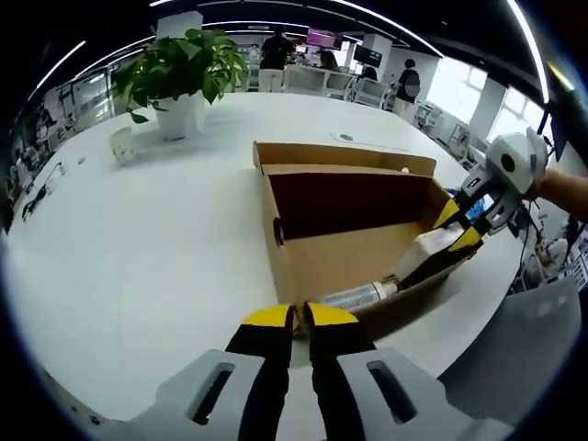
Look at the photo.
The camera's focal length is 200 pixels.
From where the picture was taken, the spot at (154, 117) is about 21in away.
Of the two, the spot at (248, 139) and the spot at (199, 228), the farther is the spot at (248, 139).
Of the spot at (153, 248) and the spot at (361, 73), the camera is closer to the spot at (153, 248).
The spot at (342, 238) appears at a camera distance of 11in.
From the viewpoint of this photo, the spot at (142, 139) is 16in away.
